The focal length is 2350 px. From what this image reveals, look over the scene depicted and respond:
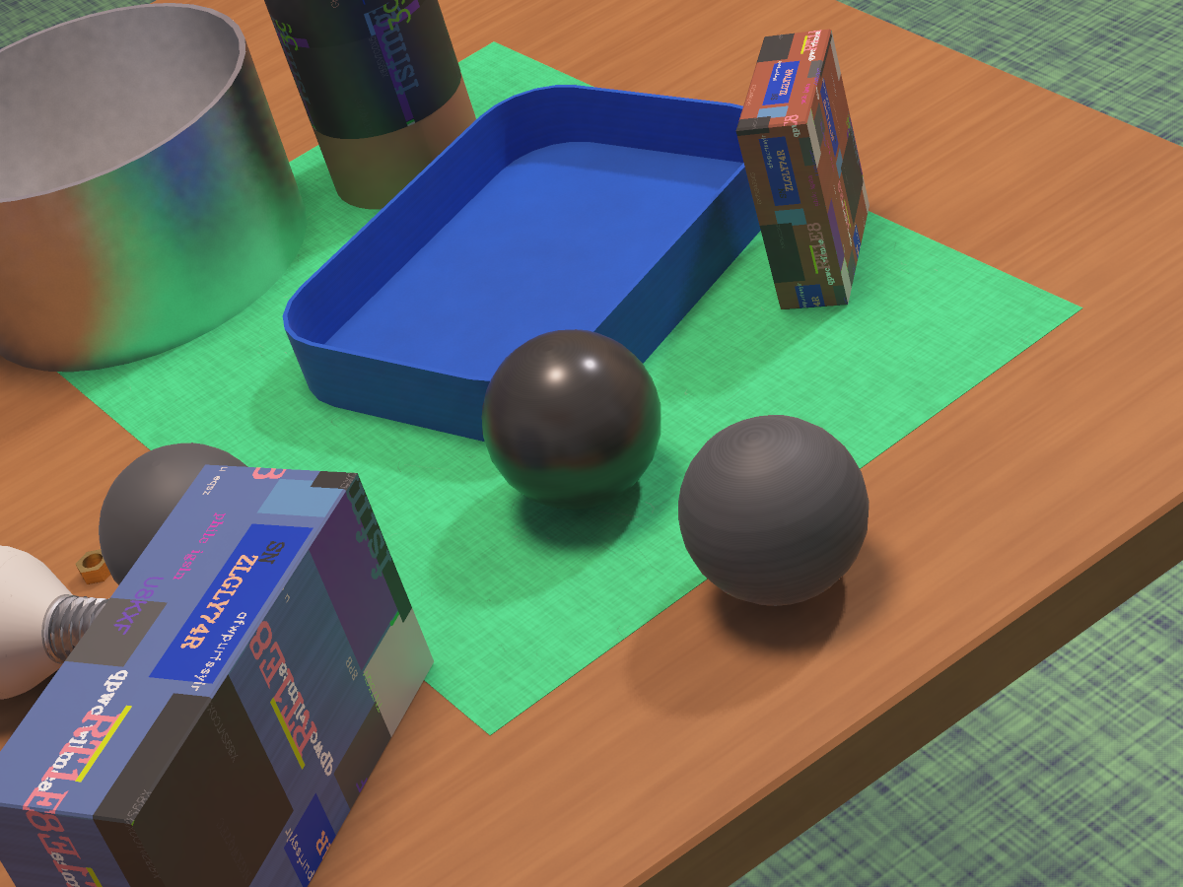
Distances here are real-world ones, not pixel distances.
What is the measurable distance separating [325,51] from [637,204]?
0.16 metres

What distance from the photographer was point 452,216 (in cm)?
109.2

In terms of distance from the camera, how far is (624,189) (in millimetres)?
1073

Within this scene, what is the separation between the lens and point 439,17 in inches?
43.07

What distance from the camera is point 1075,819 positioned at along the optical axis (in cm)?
168.0

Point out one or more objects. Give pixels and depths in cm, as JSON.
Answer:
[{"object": "tray", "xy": [526, 249], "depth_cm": 105.4}, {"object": "ball", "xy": [773, 510], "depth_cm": 79.0}]

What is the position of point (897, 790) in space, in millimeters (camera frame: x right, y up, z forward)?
(227, -258, 1743)

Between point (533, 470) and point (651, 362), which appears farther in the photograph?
point (651, 362)

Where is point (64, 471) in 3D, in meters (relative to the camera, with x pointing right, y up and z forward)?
(-0.228, -0.012, 1.016)

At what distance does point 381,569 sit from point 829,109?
0.28m

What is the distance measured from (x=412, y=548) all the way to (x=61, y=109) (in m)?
0.38

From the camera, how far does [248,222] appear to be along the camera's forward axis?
3.511 feet

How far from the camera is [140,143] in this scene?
1.19m

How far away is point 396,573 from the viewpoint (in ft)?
2.72

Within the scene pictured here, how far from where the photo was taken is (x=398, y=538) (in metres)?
0.92

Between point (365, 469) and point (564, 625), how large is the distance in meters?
0.14

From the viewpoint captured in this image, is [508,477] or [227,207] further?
[227,207]

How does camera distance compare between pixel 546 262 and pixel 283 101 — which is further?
pixel 283 101
